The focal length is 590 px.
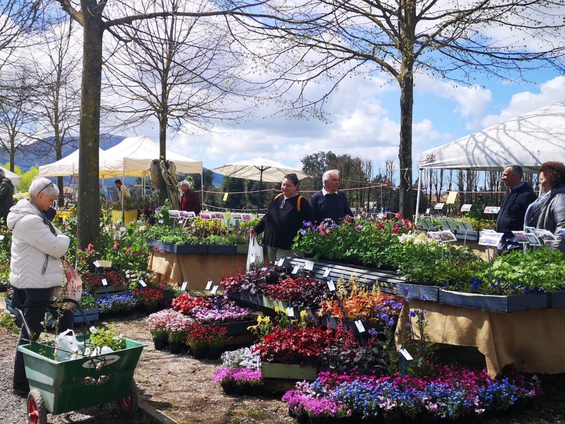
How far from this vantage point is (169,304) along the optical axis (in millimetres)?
7807

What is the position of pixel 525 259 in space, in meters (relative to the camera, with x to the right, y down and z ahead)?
(2.07, 0.41, 5.24)

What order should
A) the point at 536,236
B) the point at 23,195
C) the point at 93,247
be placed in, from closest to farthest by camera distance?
the point at 536,236 < the point at 93,247 < the point at 23,195

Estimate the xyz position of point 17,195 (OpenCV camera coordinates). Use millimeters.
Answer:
(-10703, -670, 23232)

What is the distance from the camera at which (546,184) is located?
6.08 metres

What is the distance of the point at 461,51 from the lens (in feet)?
35.3

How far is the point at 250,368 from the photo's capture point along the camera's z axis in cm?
484

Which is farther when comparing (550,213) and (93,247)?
(93,247)

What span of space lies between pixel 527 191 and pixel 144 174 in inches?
466

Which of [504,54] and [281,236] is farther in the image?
[504,54]

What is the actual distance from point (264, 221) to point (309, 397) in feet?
11.2

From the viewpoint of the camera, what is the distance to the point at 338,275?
5.84 meters

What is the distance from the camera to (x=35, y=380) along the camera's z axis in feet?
12.8

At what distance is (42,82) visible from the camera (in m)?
14.0

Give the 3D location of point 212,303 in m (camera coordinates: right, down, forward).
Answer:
(-0.78, 1.02, 6.57)

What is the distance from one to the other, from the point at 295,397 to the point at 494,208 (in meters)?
6.93

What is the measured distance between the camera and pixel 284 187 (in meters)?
6.92

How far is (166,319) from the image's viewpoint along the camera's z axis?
609 centimetres

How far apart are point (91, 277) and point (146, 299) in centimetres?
82

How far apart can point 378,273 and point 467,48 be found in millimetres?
6616

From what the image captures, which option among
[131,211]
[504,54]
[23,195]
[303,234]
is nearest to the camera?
[303,234]

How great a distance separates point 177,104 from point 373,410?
14.7 meters
